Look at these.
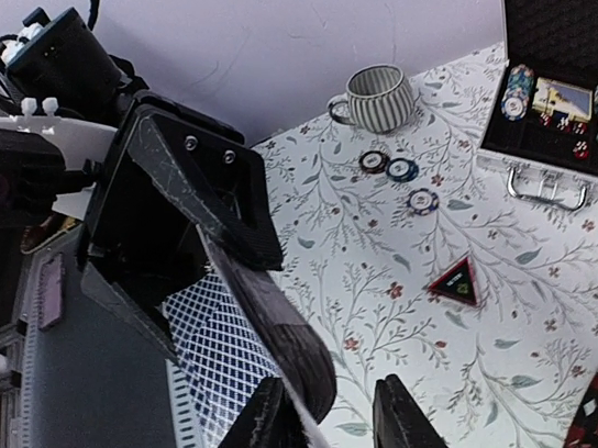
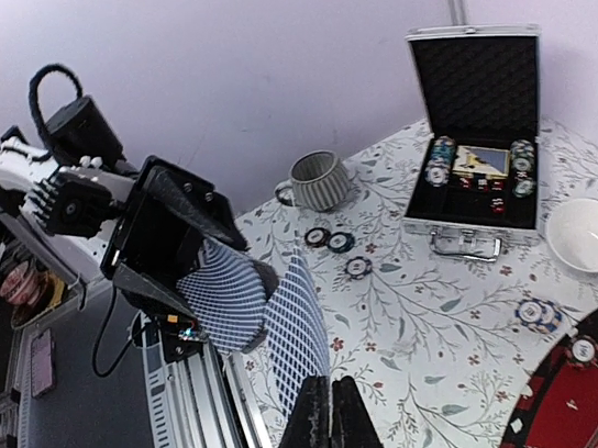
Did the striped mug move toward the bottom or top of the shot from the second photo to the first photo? Top
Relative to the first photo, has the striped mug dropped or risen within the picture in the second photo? Dropped
